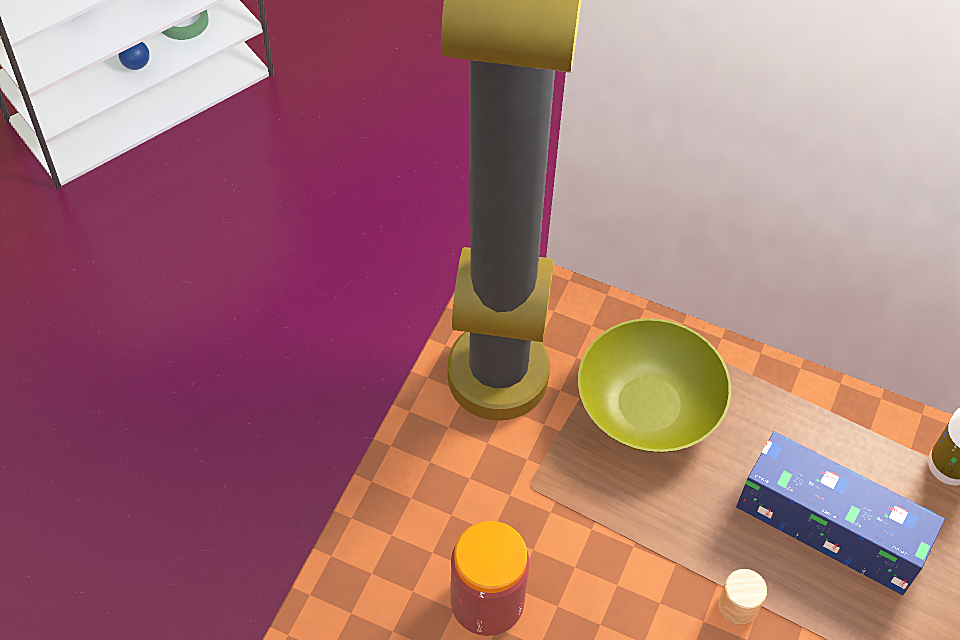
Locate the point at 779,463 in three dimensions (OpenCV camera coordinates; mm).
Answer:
(324, 155, 1584)

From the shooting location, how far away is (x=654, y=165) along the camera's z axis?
2.053 metres

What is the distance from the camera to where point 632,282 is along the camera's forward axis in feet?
7.550

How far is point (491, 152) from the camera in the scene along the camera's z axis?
1.247 m

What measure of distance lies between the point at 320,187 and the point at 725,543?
4.978 feet

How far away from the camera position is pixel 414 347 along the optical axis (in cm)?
272.3

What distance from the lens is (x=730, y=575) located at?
5.064ft

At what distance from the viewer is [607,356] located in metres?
1.712

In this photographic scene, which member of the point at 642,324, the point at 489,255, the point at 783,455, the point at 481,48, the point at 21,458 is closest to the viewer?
the point at 481,48

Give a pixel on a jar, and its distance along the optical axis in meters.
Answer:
(489, 578), 1.449 meters

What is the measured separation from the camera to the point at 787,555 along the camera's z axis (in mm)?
1609

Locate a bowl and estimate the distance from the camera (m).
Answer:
(654,385), 1.717 m

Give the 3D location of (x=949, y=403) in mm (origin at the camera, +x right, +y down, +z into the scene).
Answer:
(707, 126, 2202)

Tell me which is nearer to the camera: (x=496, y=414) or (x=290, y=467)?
(x=496, y=414)

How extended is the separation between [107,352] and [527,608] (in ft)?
4.507

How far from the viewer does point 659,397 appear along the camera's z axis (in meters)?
1.708

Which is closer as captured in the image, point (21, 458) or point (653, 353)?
point (653, 353)

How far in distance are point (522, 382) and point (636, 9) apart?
505mm

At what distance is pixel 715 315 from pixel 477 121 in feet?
3.705
